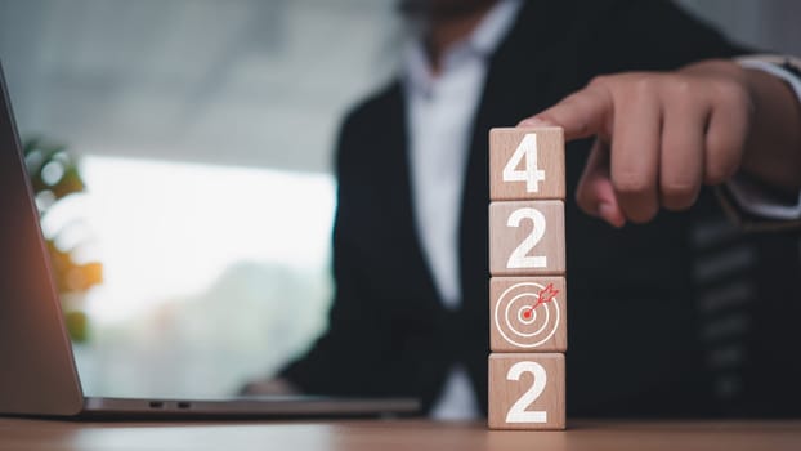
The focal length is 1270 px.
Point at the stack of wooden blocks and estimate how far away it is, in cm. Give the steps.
Position in the image: (527, 277)
Edges: (527, 130), (527, 427)
Apparent size = 427 - 130 = 297 px
Real size ≈ 13.8 cm
Depth = focal length × real size / apparent size = 1270 × 13.8 / 297 = 59.0 cm
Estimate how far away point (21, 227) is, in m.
0.574
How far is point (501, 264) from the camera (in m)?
0.594
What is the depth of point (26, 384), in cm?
59.7
